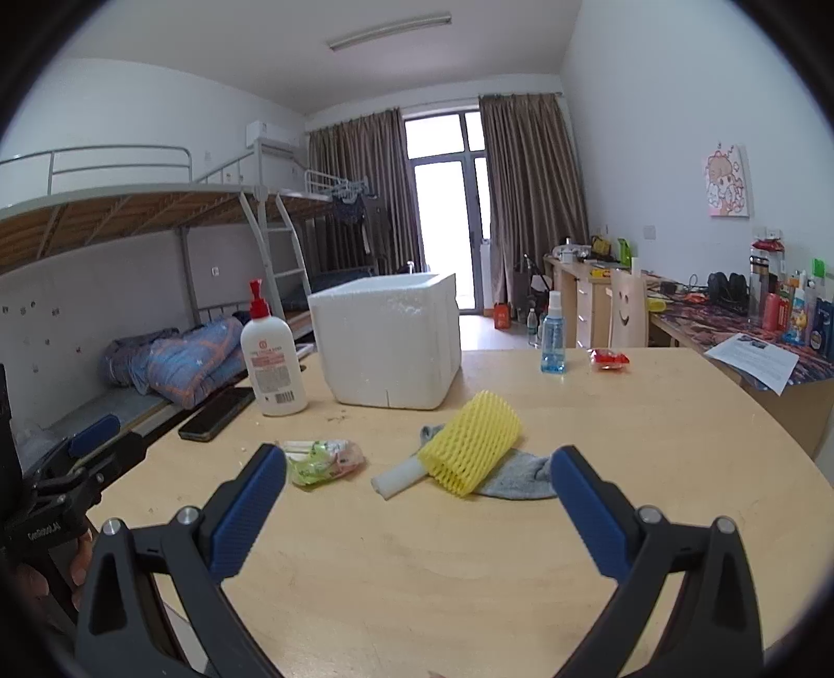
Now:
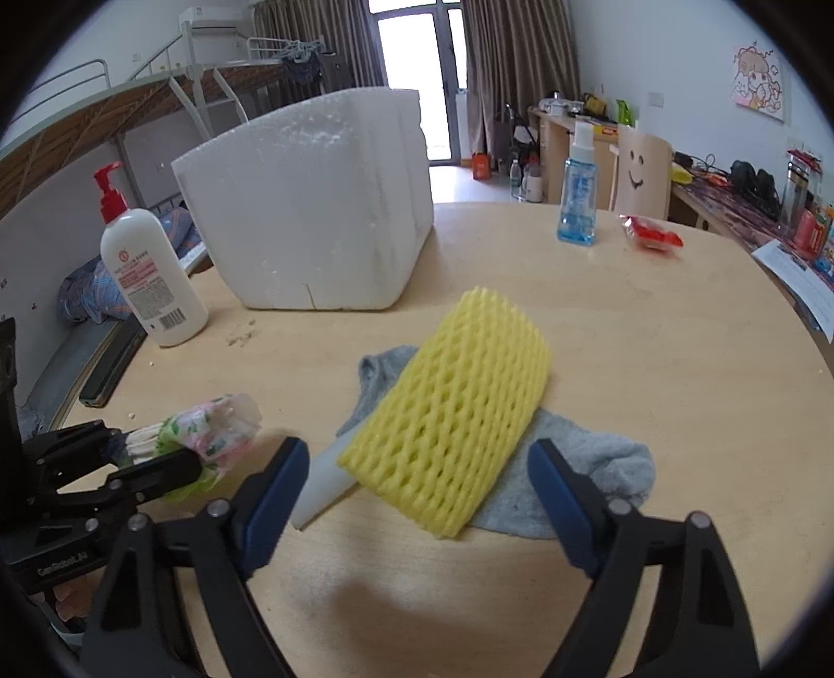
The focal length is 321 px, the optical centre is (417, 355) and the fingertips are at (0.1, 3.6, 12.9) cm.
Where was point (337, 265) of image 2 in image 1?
[408, 380]
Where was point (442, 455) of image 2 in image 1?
[461, 458]
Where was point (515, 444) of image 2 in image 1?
[496, 462]
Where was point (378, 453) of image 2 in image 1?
[435, 454]
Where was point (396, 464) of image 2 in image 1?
[442, 460]
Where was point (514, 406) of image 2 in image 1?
[497, 445]
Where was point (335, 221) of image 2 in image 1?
[411, 355]
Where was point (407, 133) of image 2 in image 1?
[449, 305]
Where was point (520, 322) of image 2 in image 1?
[507, 409]
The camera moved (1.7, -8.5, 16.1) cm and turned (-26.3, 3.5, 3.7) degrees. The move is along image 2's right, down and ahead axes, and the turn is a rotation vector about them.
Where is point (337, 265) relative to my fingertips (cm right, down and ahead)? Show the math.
Match in image 1: (408, 380)
Lens distortion: too large to triangulate
Estimated depth ≈ 21.7 cm
Right of the camera ≈ -5.7 cm
Down from the camera ≈ -6.4 cm
From the fingertips = (right, down, depth) − fingertips = (-5.7, -6.4, 21.7) − (0.1, 3.6, 12.9) = (-5.8, -10.0, 8.8) cm
Would closing now pinch that exact spot? no
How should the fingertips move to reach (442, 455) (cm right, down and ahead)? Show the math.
Match in image 1: (461, 458)
Lens distortion: small
With the camera's turn undone = (461, 458) rotated by (26.3, -3.5, -3.7) degrees = (441, 305)
Disparity in y = 305 − 455 = -150 px
Pixels from centre = 305 − 355 = -50 px
Depth = (focal length × move down − pixels from centre × move ahead) / disparity = (321 × (-8.5) − (-50) × 16.1) / (-150) = (-2728.5 − (-805)) / (-150) = -1923.5 / (-150) = 12.8 cm
Right of the camera ≈ 1.0 cm
Down from the camera ≈ 4.2 cm
From the fingertips = (right, down, depth) − fingertips = (1.0, 4.2, 12.8) − (0.1, 3.6, 12.9) = (0.9, 0.6, -0.1) cm
Would closing now pinch that exact spot? yes
